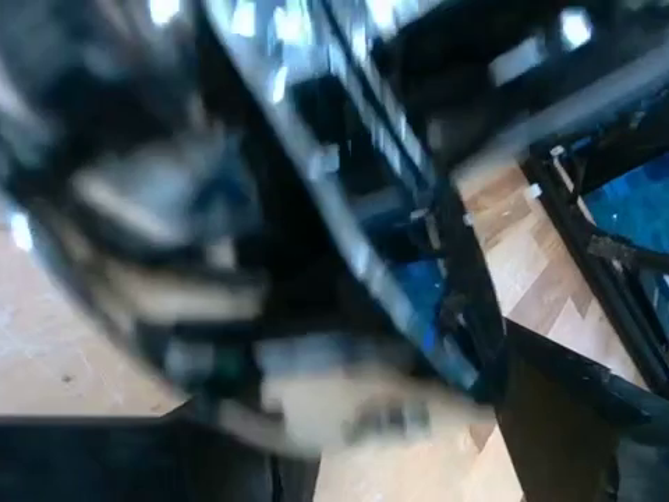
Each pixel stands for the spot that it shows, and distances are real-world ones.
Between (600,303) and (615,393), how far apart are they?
22.06 inches

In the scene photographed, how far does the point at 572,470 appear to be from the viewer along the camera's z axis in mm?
64

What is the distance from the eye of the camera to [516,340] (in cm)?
8.7

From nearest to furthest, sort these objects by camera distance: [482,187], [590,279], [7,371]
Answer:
1. [7,371]
2. [482,187]
3. [590,279]

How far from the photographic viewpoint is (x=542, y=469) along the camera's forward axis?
7.3cm

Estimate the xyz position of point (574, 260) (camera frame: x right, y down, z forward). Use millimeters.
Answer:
(299, 11, 546)

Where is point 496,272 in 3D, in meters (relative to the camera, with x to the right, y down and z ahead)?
(0.146, 0.019, 0.400)

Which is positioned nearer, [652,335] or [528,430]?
[528,430]

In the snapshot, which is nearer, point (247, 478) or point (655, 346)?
point (247, 478)

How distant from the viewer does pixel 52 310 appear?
16.4 cm

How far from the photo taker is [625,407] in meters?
0.059

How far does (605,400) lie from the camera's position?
0.199ft

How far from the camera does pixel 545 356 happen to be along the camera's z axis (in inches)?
3.01

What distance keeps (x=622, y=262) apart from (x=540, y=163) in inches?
6.14

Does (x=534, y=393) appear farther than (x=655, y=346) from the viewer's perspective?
No

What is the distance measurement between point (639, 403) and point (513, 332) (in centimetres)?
3.1

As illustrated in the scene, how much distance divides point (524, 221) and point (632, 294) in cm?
20.7

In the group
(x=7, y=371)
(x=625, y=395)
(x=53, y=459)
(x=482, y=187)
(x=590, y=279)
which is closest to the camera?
(x=53, y=459)

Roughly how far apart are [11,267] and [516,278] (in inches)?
15.21

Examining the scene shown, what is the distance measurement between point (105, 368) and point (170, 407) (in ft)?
0.093

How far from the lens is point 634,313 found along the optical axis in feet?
1.805

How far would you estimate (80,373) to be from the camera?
161 millimetres

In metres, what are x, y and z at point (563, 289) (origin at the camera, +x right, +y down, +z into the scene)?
(0.254, 0.043, 0.487)
